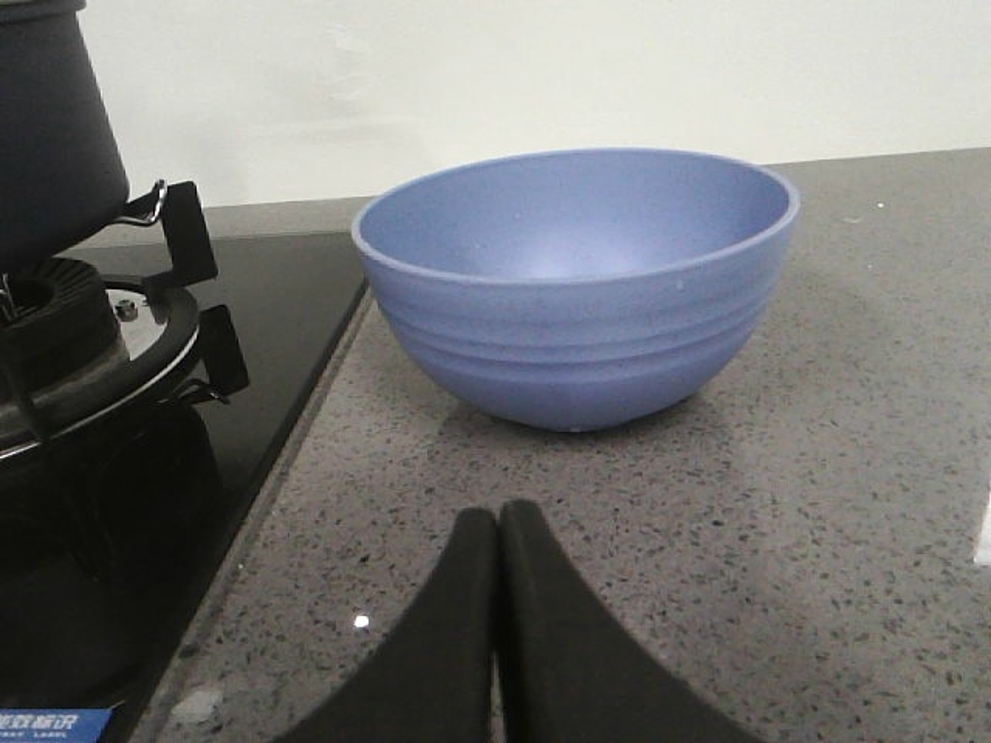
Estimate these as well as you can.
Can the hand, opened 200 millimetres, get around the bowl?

Yes.

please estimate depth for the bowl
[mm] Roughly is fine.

The image puts the bowl at a depth of 197 millimetres.

